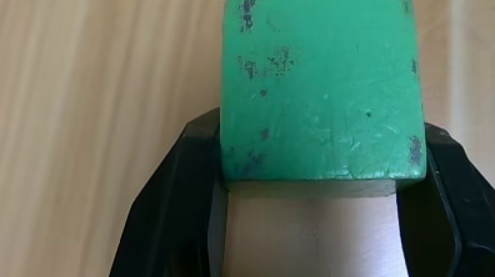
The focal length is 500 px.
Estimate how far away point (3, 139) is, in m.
0.204
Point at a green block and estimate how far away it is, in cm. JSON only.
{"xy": [318, 66], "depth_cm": 9.6}
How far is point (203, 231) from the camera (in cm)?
7.8
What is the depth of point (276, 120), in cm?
9.3
